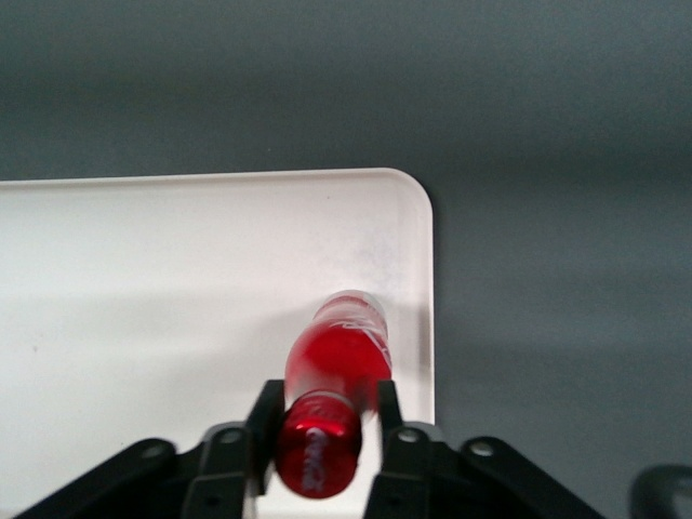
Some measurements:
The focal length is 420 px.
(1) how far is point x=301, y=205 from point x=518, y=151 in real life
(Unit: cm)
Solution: 16.0 cm
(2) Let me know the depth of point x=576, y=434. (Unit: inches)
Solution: 12.1 in
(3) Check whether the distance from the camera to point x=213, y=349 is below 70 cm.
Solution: yes
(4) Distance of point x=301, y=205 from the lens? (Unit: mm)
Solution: 302 mm
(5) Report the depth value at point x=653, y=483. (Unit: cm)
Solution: 30.7 cm
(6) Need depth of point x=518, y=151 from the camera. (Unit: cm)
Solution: 29.6 cm
